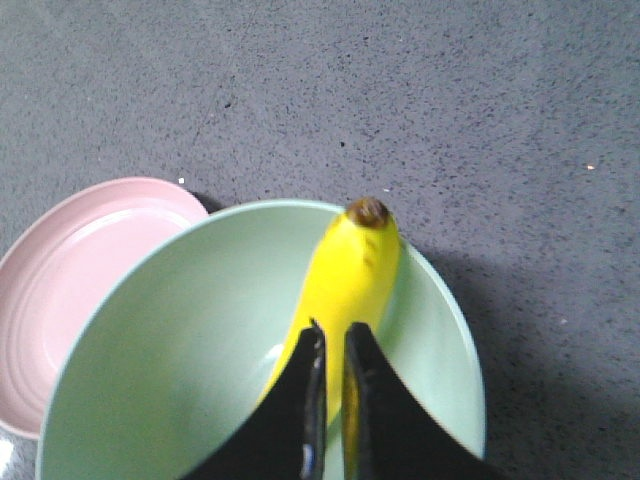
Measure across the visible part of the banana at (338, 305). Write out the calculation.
Physical span: about 3.9 cm
Edges: (301, 292), (379, 321)
Apparent span = sqrt((379 - 301)^2 + (321 - 292)^2) = 83 px
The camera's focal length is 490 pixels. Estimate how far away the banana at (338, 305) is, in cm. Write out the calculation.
Distance = focal length * physical span / apparent span = 490 * 3.9 / 83 = 23.0 cm
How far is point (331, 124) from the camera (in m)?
0.413
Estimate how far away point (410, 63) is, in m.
0.423
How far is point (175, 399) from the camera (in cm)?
28.5
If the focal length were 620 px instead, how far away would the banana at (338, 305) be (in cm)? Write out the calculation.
Distance = focal length * physical span / apparent span = 620 * 3.9 / 83 = 29.1 cm
